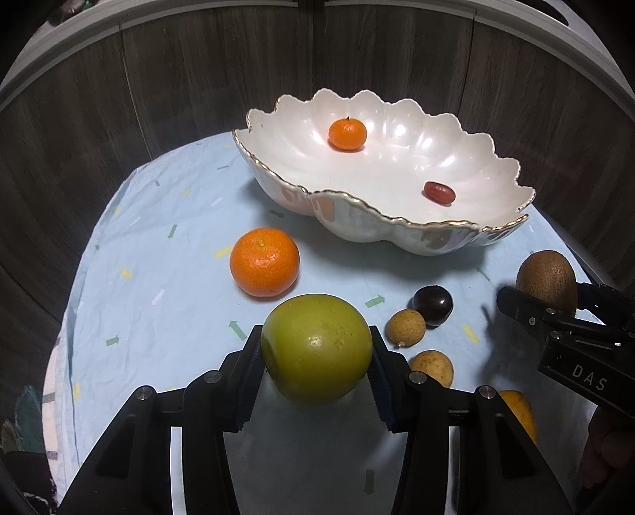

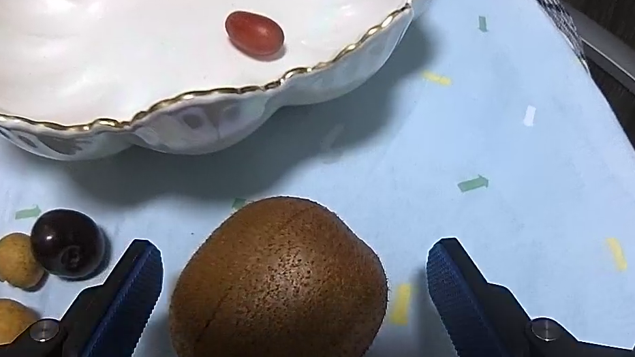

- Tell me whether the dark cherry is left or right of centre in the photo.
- Left
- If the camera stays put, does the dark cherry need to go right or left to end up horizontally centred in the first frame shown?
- Left
